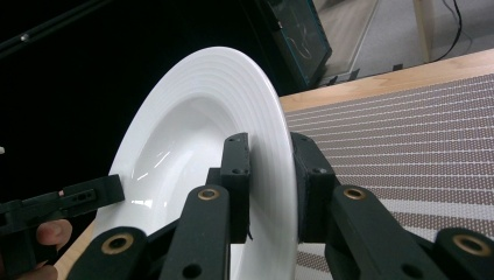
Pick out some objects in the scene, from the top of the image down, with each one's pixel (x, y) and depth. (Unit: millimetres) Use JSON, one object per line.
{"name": "black computer case", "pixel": [75, 76], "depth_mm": 994}
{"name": "striped woven placemat", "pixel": [427, 153], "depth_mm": 218}

